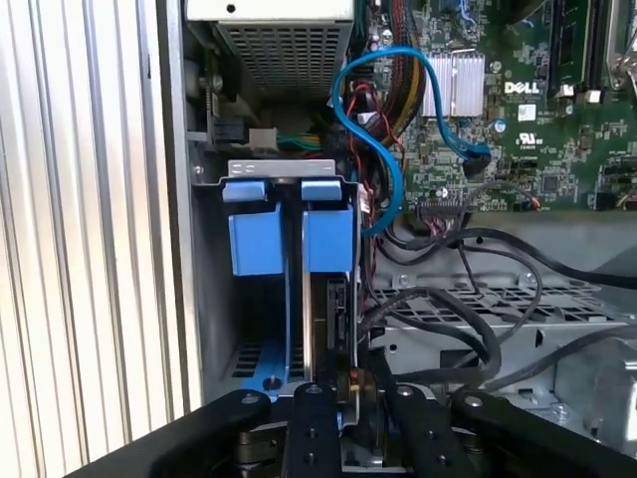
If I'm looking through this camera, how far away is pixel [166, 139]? 14.9 cm.
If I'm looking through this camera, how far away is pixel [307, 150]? 23.7 cm.
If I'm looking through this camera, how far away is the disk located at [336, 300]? 17.6 cm.
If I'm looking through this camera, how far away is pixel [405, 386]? 11.2 cm.
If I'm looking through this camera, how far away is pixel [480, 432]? 9.1 cm.
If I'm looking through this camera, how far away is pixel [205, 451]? 8.8 cm.
